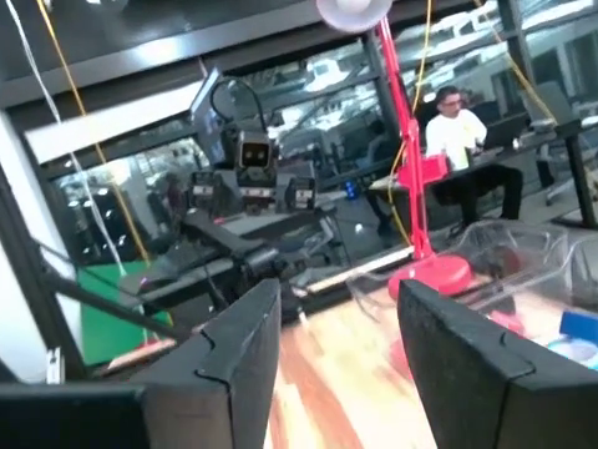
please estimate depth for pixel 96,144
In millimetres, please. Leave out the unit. 3275
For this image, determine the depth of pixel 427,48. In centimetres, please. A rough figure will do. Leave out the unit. 368
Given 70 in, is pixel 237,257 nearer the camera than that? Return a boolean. true
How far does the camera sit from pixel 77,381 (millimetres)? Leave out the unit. 718
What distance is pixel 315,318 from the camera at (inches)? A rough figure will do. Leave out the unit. 30
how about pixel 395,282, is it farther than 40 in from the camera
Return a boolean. false
